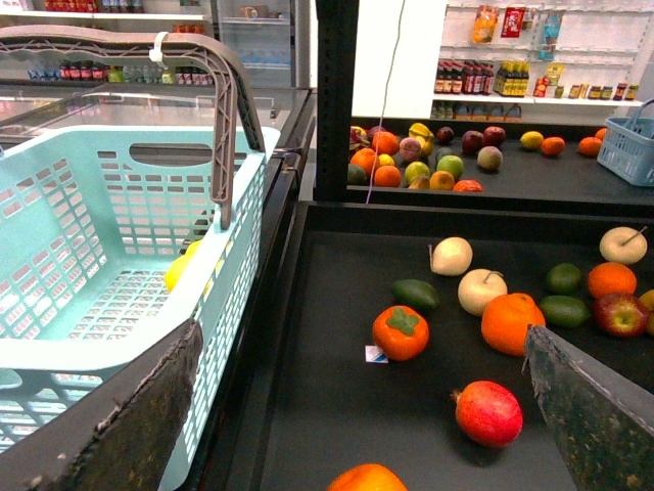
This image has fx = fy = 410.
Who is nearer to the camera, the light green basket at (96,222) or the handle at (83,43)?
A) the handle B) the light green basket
A

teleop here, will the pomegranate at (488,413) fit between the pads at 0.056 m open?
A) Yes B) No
B

